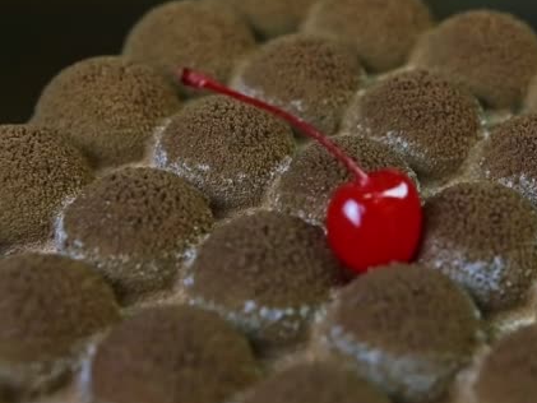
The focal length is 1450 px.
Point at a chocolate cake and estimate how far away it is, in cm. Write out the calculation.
Position in the image: (402, 330)
Endpoints: (327, 315), (475, 343)
Span in the image = √((475 − 327)² + (343 − 315)²) = 151 px
Actual span ≈ 2.9 cm
Depth = focal length × actual span / span in the image = 1450 × 2.9 / 151 = 27.8 cm
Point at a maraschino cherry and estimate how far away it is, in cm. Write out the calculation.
Position in the image: (357, 202)
Endpoints: (184, 69), (413, 253)
Span in the image = √((413 − 184)² + (253 − 69)²) = 294 px
Actual span ≈ 5.9 cm
Depth = focal length × actual span / span in the image = 1450 × 5.9 / 294 = 29.1 cm
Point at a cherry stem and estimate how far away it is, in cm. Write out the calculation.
Position in the image: (278, 112)
Endpoints: (184, 69), (367, 175)
Span in the image = √((367 − 184)² + (175 − 69)²) = 211 px
Actual span ≈ 4.3 cm
Depth = focal length × actual span / span in the image = 1450 × 4.3 / 211 = 29.5 cm
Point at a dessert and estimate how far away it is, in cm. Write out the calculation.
Position in the image: (107, 107)
Endpoints: (35, 109), (179, 106)
Span in the image = √((179 − 35)² + (109 − 106)²) = 144 px
Actual span ≈ 3.4 cm
Depth = focal length × actual span / span in the image = 1450 × 3.4 / 144 = 34.2 cm
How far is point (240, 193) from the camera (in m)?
0.325
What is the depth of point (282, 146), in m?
0.331
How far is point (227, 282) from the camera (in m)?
0.290
